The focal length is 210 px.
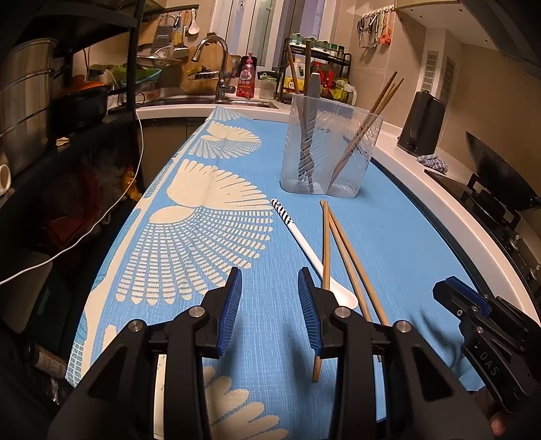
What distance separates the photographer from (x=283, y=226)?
10.12 inches

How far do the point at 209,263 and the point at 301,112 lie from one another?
0.223 metres

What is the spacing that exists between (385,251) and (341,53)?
4.076ft

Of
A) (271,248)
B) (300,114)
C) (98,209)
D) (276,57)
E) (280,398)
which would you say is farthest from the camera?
(276,57)

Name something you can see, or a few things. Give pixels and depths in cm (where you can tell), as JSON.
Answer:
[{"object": "white spoon", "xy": [309, 253], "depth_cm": 21.9}, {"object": "blue patterned mat", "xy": [389, 237], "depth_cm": 27.0}, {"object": "clear utensil holder", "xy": [330, 152]}]

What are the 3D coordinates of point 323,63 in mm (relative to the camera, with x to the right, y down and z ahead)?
(306, -916, 937)

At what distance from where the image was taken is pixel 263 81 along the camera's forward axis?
100.4cm

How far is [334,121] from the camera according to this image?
10.34 inches

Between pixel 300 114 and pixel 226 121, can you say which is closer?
pixel 300 114

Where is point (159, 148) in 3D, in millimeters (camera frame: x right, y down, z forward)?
(-439, -284, 703)

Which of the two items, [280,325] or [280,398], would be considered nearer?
[280,398]

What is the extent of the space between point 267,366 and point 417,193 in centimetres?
44.2

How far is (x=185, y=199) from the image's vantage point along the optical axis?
0.846 feet

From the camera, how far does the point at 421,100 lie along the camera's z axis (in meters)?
0.462

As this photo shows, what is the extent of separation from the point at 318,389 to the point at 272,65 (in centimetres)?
145.9

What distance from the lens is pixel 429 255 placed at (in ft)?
0.819

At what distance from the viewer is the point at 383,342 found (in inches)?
2.38

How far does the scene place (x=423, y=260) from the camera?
24.0cm
